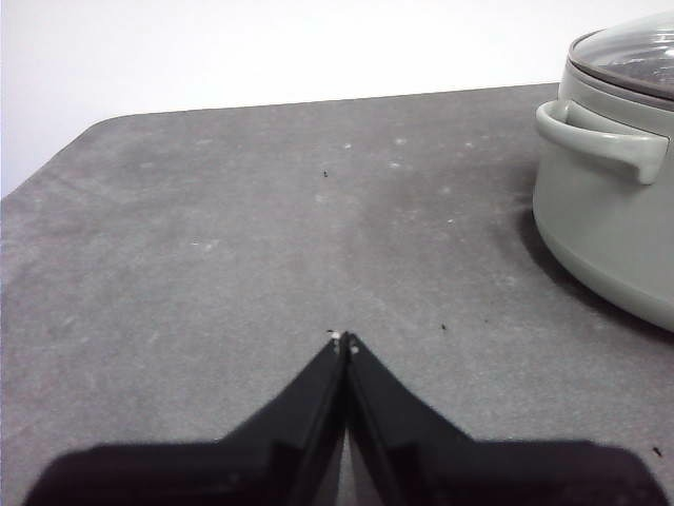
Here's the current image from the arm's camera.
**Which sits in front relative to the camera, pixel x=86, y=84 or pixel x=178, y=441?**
Pixel x=178, y=441.

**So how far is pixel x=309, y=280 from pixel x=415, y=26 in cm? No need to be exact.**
About 52 centimetres.

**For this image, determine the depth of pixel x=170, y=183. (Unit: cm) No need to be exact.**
About 52 centimetres.

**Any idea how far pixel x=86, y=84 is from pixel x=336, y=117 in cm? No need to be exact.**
About 38 centimetres.

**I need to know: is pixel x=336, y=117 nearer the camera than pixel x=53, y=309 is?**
No.

